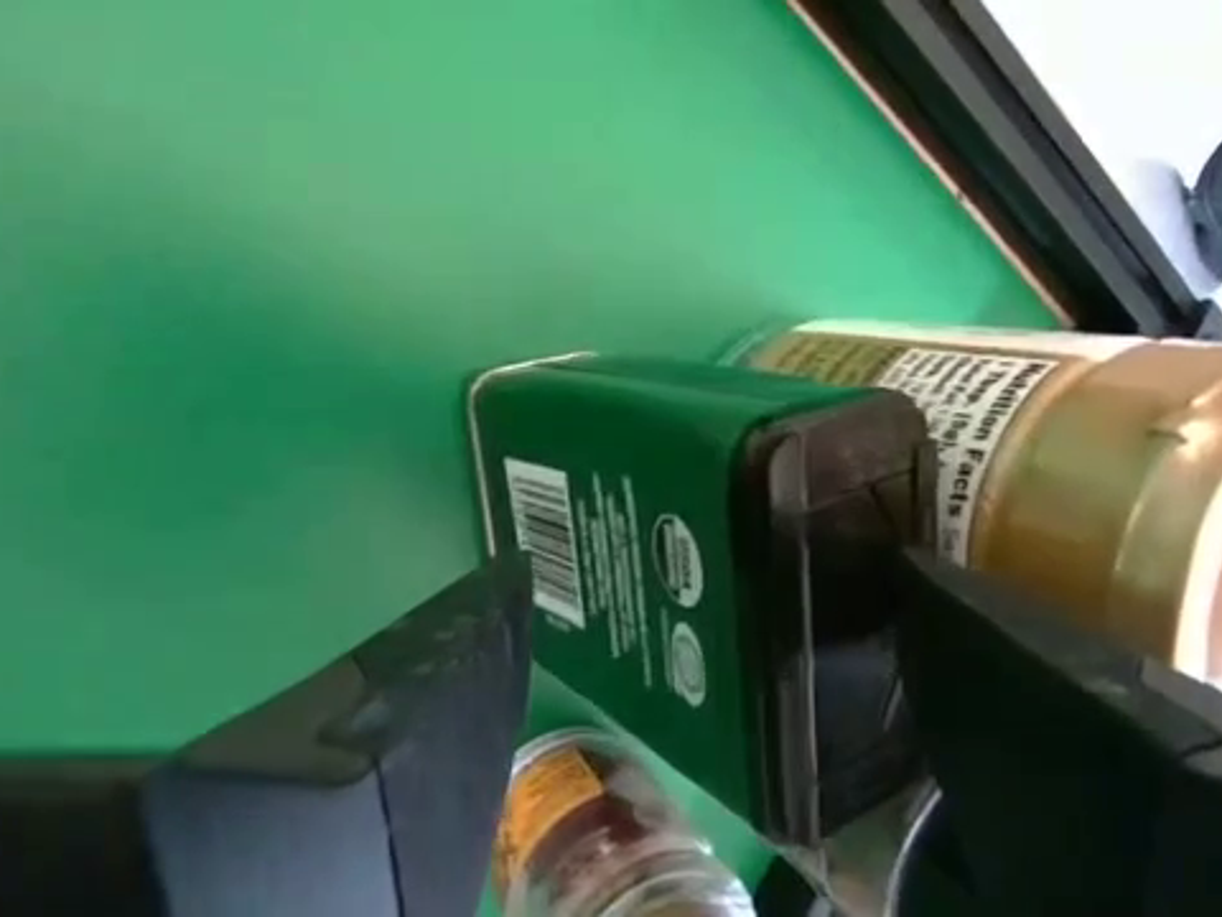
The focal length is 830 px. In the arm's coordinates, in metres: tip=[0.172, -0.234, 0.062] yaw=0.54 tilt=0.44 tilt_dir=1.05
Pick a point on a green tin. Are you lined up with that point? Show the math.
Green tin: pixel (660, 574)
Spot straight below the gripper: (716, 601)
Offset right in the image ≈ -0.005 m
Offset up in the image ≈ 0.002 m
Image right, in the arm's axes = (cos(yaw), sin(yaw)) = (cos(0.54), sin(0.54)) = (0.858, 0.514)
Image up, in the arm's axes = (-sin(yaw), cos(yaw)) = (-0.514, 0.858)
Move = offset right · image right + offset up · image up = -0.005 · (0.858, 0.514) + 0.002 · (-0.514, 0.858) = (-0.005, -0.001) m
New position = tip + move = (0.172, -0.234) + (-0.005, -0.001) = (0.167, -0.235) m
Length of the move = √((-0.005)² + (-0.001)²) = 0.005 m
Lined up (within 0.02 m)? 0.005 < 0.02, so yes
